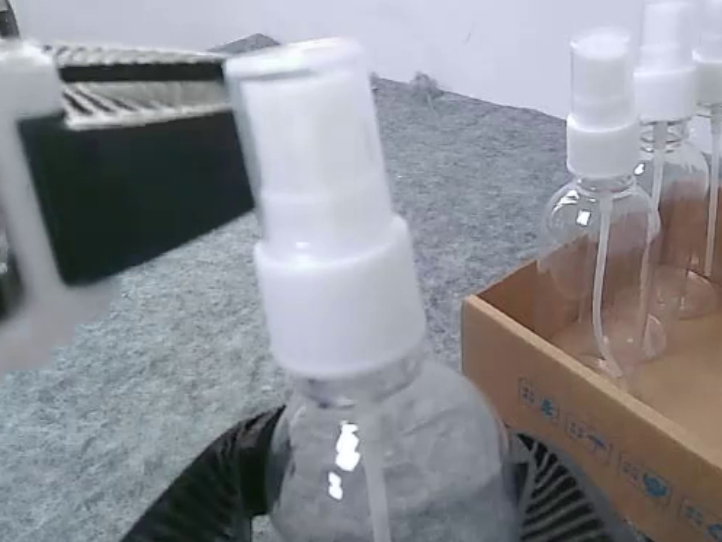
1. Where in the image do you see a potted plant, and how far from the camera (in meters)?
Not in view.
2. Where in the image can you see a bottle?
(388, 491)
